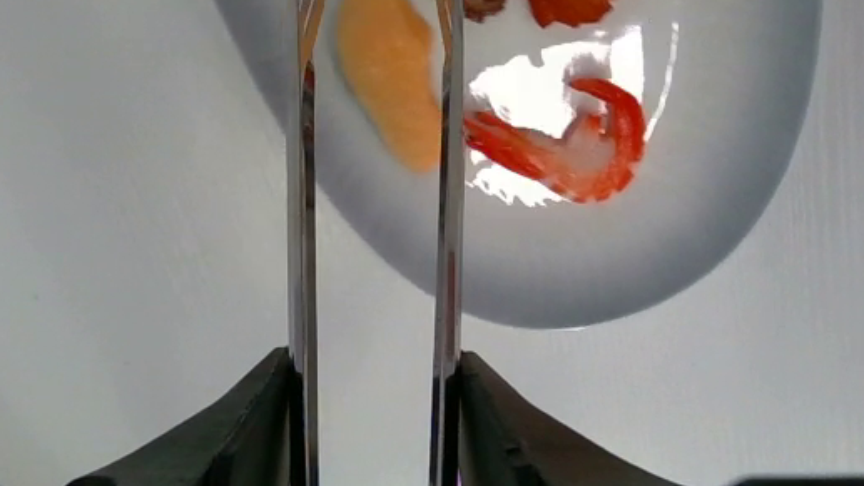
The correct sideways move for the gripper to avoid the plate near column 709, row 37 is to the left.
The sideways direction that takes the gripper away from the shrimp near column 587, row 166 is left.
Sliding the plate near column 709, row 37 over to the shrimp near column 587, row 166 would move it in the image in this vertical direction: down.
